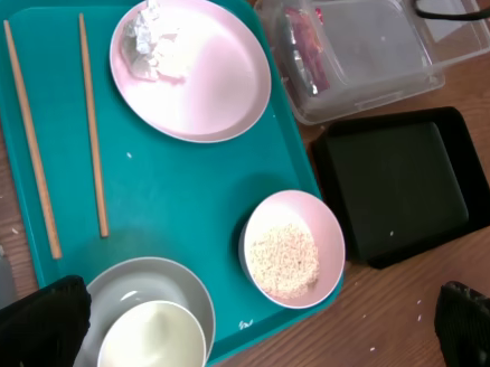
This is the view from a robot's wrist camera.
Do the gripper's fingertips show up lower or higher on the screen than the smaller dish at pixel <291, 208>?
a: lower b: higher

a

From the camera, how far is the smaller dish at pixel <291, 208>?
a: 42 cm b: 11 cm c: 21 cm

a

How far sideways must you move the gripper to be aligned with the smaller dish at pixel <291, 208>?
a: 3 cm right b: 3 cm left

a

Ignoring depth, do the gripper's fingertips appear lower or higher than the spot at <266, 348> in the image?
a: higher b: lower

a

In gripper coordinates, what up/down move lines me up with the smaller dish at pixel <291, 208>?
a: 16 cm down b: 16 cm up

a

